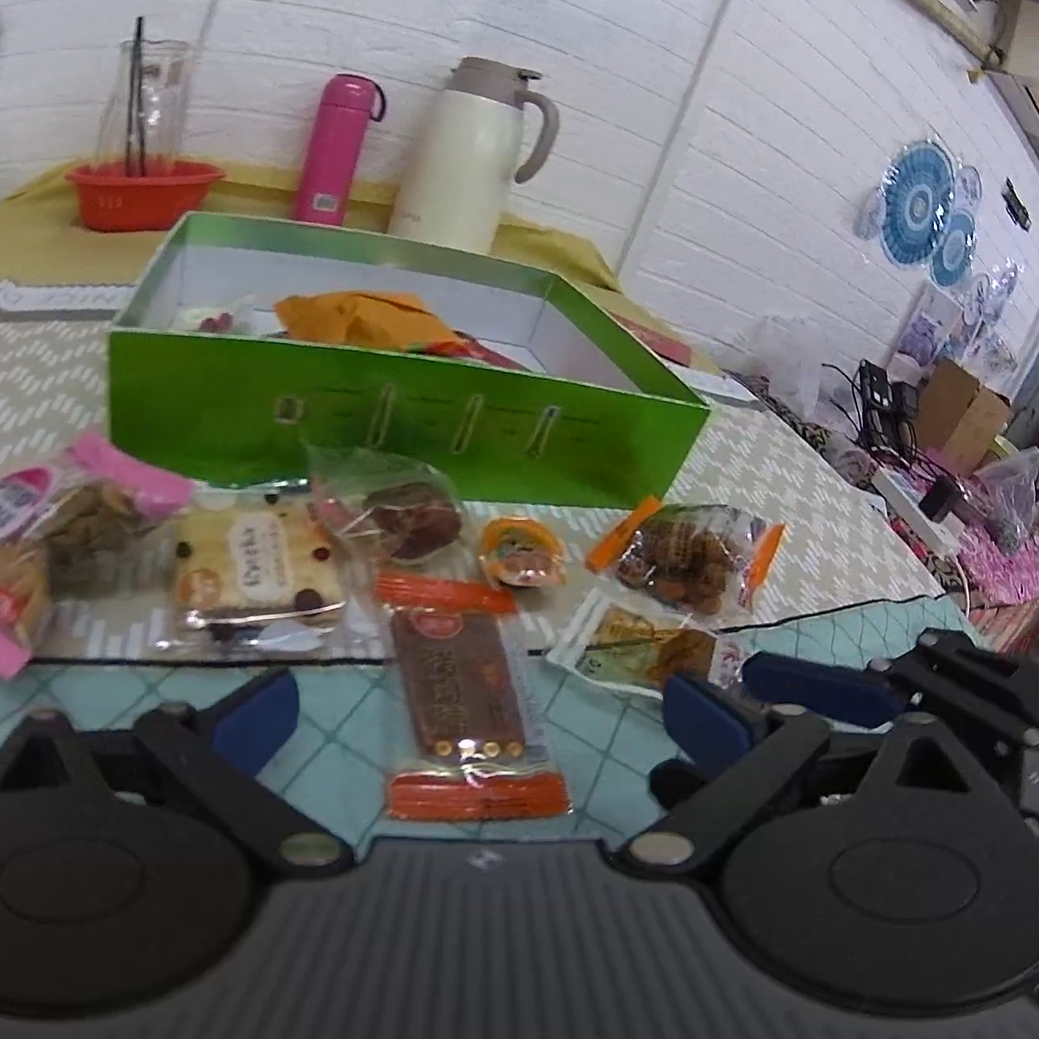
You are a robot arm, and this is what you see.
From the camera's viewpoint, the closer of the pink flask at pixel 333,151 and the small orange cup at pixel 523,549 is the small orange cup.
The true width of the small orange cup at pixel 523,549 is 37 millimeters.
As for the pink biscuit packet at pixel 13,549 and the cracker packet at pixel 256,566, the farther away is the cracker packet.
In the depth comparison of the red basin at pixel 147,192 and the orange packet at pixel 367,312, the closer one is the orange packet.
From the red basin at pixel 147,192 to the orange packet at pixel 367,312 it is 397 millimeters.
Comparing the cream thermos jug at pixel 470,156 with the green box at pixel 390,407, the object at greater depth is the cream thermos jug.
